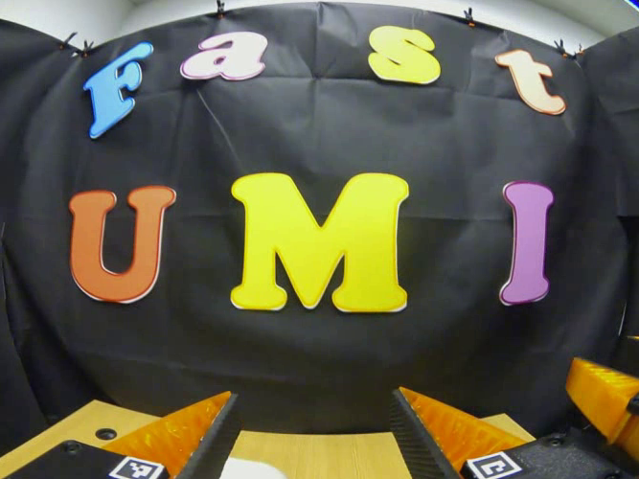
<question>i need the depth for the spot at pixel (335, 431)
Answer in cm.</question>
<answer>51.5</answer>
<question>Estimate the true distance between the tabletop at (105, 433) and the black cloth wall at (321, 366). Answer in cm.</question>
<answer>49.6</answer>
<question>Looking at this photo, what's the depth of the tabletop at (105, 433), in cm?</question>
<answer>37.6</answer>
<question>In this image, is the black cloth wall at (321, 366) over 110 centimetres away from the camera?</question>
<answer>no</answer>
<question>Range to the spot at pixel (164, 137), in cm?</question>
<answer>56.2</answer>
